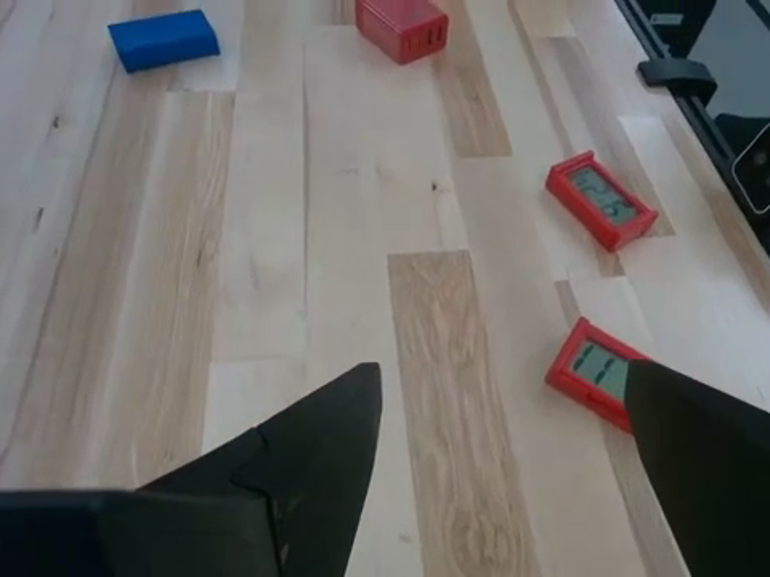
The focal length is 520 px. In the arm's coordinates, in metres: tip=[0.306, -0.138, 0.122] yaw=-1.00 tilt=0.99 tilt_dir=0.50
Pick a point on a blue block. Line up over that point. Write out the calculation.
Blue block: at (159, 40)
Where the gripper would land: (455, 529)
Gap right in the image ≈ -0.205 m
Gap up in the image ≈ 0.292 m
Image right, in the arm's axes = (cos(yaw), sin(yaw)) = (cos(-1.00), sin(-1.00)) = (0.540, -0.841)
Image up, in the arm's axes = (-sin(yaw), cos(yaw)) = (0.841, 0.540)
Move = gap right × image right + gap up × image up = -0.205 × (0.540, -0.841) + 0.292 × (0.841, 0.540) = (0.135, 0.330) m
New position = tip + move = (0.306, -0.138) + (0.135, 0.330) = (0.441, 0.192) m
Length of the move = √(0.135² + 0.330²) = 0.357 m
Already lined up (within 0.02 m)? 0.357 ≥ 0.02, so no
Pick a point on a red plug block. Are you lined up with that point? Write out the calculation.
Red plug block: at (416, 34)
Where the gripper would land: (455, 529)
Gap right in the image ≈ -0.034 m
Gap up in the image ≈ 0.324 m
Image right, in the arm's axes = (cos(yaw), sin(yaw)) = (cos(-1.00), sin(-1.00)) = (0.540, -0.841)
Image up, in the arm's axes = (-sin(yaw), cos(yaw)) = (0.841, 0.540)
Move = gap right × image right + gap up × image up = -0.034 × (0.540, -0.841) + 0.324 × (0.841, 0.540) = (0.254, 0.204) m
New position = tip + move = (0.306, -0.138) + (0.254, 0.204) = (0.560, 0.066) m
Length of the move = √(0.254² + 0.204²) = 0.326 m
Lined up (within 0.02 m)? 0.326 ≥ 0.02, so no
